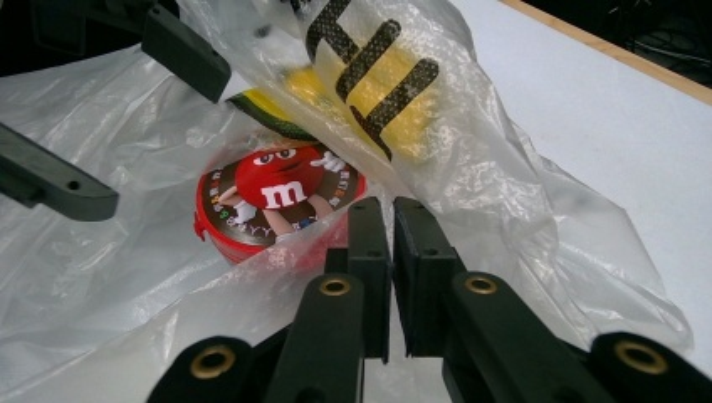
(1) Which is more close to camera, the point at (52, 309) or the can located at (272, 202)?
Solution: the can located at (272, 202)
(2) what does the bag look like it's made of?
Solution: clear plastic
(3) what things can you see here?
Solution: a plastic bag, a round red m&m's container, something yellow, a white surface and black gripper parts
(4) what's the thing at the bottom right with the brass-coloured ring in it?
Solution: part of the robot's gripper
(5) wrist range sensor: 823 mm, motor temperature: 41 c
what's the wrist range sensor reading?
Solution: 823 mm
